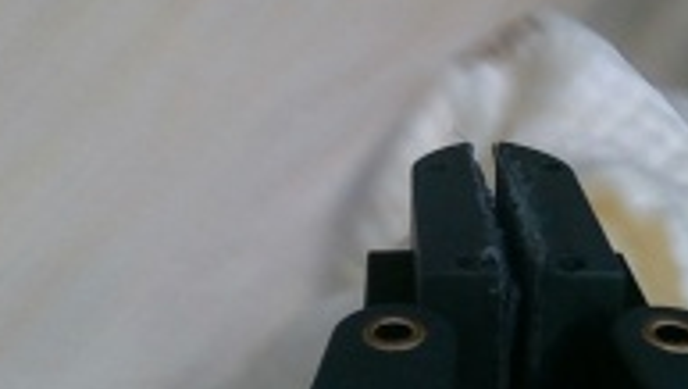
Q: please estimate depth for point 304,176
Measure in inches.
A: approx. 8.6 in
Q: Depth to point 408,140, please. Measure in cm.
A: approx. 19.6 cm
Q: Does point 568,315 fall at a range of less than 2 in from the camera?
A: no
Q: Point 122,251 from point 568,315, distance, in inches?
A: approx. 5.8 in
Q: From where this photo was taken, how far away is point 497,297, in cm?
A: approx. 8.0 cm
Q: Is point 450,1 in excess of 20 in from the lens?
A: no
